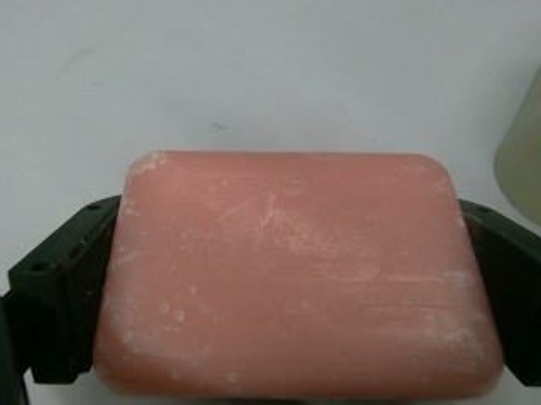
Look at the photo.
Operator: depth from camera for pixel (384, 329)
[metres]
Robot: 0.064
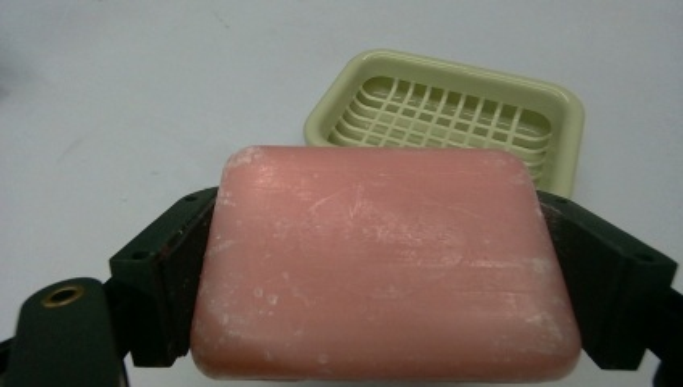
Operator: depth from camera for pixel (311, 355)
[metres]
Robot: 0.060
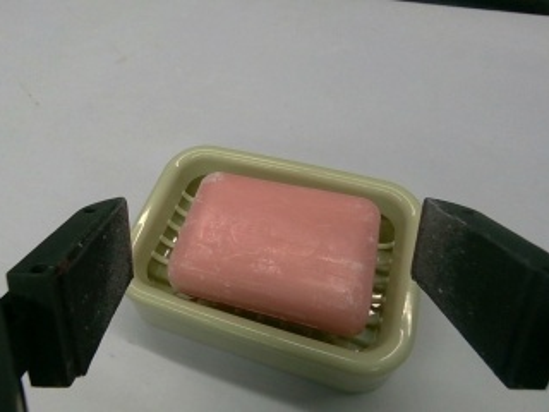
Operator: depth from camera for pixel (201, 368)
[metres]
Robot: 0.160
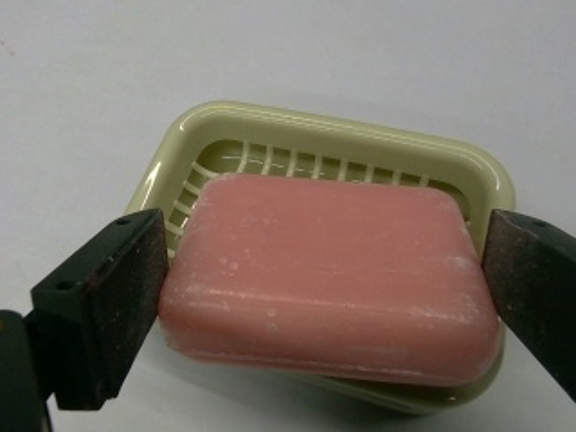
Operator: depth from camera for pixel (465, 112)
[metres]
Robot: 0.174
